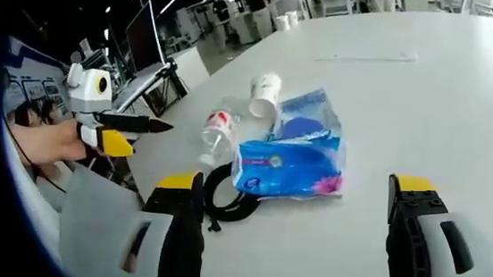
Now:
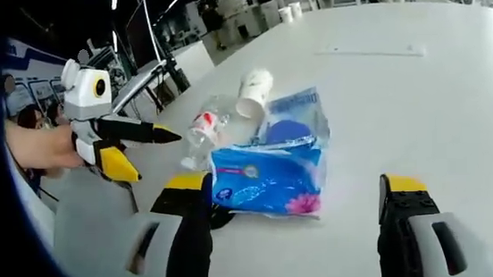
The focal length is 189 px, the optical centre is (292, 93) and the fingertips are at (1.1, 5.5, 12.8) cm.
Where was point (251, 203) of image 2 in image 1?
[278, 189]
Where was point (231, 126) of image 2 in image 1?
[244, 125]
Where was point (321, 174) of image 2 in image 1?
[341, 158]
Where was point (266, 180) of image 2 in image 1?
[290, 168]
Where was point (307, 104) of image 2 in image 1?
[317, 103]
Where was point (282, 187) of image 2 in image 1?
[306, 173]
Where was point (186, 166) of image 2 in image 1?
[205, 162]
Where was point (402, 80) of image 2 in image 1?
[399, 83]
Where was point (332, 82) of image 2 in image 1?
[336, 85]
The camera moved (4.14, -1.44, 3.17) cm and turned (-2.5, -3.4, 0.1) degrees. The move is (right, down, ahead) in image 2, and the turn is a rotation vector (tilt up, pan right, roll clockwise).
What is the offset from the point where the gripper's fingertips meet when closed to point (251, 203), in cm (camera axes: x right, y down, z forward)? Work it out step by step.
In image 1: (278, 189)
Lens distortion: too large to triangulate
Depth by eye ≈ 17.3 cm
Right of the camera ≈ -4.4 cm
Down from the camera ≈ 11.7 cm
Offset = (right, down, depth) - fingertips = (-4.4, 11.7, 17.3) - (1.1, 5.5, 12.8) = (-5.5, 6.2, 4.5) cm
Is that point where the fingertips would close? no
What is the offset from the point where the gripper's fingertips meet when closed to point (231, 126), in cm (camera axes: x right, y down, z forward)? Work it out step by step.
In image 1: (244, 125)
Lens distortion: small
Without the rotation = (244, 125) rotated by (2.5, 3.4, -0.1) degrees = (256, 116)
Disparity in x = 256 - 231 = 25 px
Pixels from centre = 256 - 292 = -36 px
Depth = (focal length × move right - pixels from centre × move ahead) / disparity = (189 × 4.14 - (-36) × 3.17) / 25 = (782.46 - (-114.12)) / 25 = 896.58 / 25 = 35.9 cm
Right of the camera ≈ -12.2 cm
Down from the camera ≈ 6.6 cm
Offset = (right, down, depth) - fingertips = (-12.2, 6.6, 35.9) - (1.1, 5.5, 12.8) = (-13.3, 1.1, 23.1) cm
Is that point where the fingertips would close? no
